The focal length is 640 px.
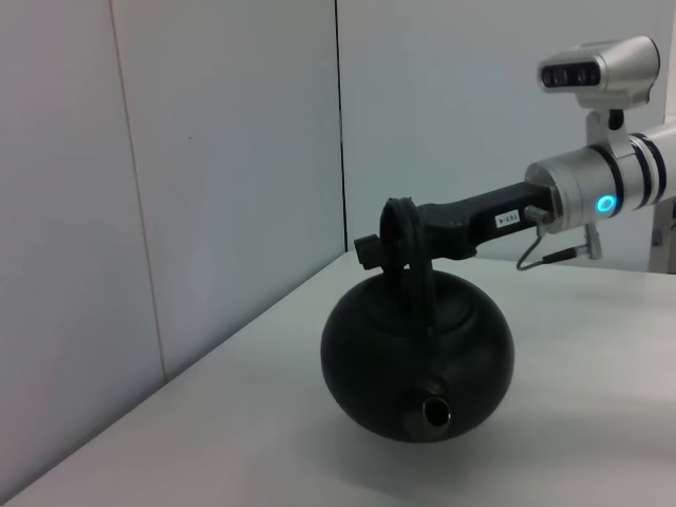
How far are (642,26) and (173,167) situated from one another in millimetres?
534

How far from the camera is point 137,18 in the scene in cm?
52.6

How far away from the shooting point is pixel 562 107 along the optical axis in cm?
77.9

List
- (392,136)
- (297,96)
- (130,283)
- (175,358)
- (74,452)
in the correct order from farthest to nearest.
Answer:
1. (392,136)
2. (297,96)
3. (175,358)
4. (130,283)
5. (74,452)

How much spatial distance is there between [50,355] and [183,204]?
0.18 m

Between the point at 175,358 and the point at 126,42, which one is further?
the point at 175,358

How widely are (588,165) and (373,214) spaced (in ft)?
1.64

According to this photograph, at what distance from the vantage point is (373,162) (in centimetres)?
90.2

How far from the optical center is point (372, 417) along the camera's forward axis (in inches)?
16.08

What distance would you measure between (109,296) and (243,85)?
272 millimetres

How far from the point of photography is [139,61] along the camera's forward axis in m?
0.53

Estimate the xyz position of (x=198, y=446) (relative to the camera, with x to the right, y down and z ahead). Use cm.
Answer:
(-10.1, 14.5, 49.4)

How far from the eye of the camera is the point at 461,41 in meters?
0.80

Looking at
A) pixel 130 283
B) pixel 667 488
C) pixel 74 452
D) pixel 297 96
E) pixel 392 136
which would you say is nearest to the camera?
pixel 667 488

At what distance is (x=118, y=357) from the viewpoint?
54.4 centimetres

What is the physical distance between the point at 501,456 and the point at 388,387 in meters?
0.12

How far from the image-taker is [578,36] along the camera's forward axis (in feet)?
2.45

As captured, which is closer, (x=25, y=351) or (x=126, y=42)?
(x=25, y=351)

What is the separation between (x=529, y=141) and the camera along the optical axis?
80.7 centimetres

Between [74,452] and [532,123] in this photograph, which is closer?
[74,452]

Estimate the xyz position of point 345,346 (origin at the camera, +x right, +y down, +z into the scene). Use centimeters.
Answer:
(1.0, 6.0, 42.0)

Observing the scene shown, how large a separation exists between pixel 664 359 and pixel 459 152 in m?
0.38

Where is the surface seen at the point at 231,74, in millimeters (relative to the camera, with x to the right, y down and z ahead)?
(-100, -183, 651)
